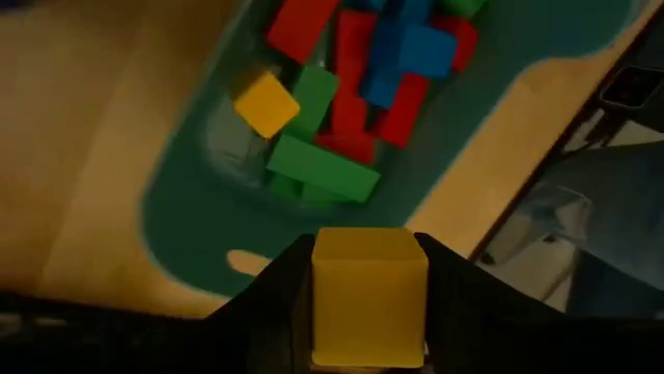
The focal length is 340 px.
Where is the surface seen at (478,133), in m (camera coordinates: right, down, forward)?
(0.149, -0.059, 0.346)

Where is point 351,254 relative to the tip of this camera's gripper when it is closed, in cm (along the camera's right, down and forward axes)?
(-0.6, -0.4, -2.7)

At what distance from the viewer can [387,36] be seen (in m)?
0.22

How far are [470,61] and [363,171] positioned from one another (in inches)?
4.49

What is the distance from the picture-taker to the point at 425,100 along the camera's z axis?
265 mm

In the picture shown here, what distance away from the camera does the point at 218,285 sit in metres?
0.18

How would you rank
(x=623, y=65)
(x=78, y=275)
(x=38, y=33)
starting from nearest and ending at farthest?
(x=38, y=33) → (x=78, y=275) → (x=623, y=65)

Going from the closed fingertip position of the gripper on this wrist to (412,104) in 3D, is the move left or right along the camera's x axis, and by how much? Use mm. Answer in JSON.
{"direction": "right", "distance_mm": 48}

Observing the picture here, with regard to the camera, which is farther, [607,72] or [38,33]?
[607,72]

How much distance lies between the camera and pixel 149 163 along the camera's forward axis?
244 mm

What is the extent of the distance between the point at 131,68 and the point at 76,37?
3.1cm

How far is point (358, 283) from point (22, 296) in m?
0.30

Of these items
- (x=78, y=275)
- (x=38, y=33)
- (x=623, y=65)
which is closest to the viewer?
(x=38, y=33)

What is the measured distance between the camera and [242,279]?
196 mm

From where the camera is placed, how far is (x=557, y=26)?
20.7 centimetres

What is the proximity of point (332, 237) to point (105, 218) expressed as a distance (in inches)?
9.12

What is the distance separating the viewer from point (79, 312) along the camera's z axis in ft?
0.88

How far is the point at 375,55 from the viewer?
22.6 cm

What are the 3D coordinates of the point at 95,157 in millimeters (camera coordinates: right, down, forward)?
(-165, -23, 230)

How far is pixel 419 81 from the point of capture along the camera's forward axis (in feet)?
0.81

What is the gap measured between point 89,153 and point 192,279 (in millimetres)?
136

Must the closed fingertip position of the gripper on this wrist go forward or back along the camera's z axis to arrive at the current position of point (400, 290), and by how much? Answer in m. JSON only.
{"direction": "back", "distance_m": 0.030}

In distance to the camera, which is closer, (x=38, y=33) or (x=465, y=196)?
(x=38, y=33)

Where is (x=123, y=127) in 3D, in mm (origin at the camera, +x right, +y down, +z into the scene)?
(-144, -43, 228)

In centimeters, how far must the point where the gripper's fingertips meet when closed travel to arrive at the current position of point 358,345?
3.5

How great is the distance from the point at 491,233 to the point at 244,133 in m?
0.34

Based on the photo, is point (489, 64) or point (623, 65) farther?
point (623, 65)
